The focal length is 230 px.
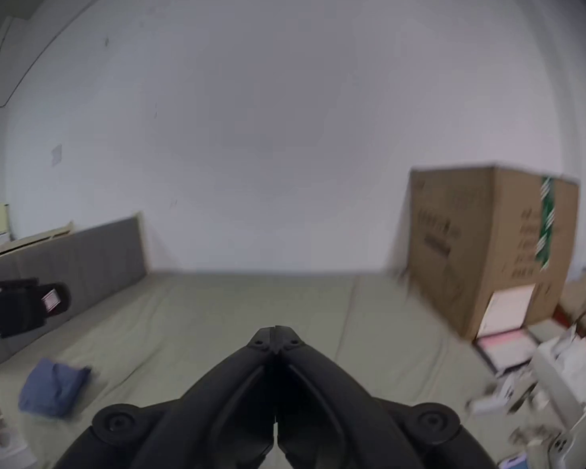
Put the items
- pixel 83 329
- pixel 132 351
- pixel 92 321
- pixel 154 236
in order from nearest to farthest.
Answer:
pixel 132 351, pixel 83 329, pixel 92 321, pixel 154 236

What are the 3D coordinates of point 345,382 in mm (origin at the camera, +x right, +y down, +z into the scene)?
(19, 50, 65)

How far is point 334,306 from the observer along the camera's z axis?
810 mm

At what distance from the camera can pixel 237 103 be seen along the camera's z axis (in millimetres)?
1004

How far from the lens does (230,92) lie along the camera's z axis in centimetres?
99.3

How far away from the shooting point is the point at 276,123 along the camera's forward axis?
101.4 centimetres

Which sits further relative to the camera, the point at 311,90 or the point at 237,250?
the point at 237,250

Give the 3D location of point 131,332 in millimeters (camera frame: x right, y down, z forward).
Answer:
(-562, 350, 613)

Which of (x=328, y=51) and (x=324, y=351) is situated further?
(x=328, y=51)

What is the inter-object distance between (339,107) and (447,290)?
35.63 inches

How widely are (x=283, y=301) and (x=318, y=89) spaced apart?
0.985 m

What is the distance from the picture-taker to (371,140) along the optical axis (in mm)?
986

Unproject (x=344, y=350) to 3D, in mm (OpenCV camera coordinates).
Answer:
(148, 321, 570)

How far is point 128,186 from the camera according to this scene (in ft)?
3.828

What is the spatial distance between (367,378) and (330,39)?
1398mm

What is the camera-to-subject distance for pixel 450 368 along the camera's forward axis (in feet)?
1.415

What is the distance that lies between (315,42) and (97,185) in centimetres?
168.4

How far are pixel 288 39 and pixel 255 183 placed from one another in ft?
2.645

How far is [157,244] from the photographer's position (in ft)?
4.019

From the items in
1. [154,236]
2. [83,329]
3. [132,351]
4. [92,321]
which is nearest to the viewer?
[132,351]

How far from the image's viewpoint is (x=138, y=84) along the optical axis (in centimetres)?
101.0

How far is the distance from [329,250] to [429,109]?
0.898 m

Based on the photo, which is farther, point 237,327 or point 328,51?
point 328,51
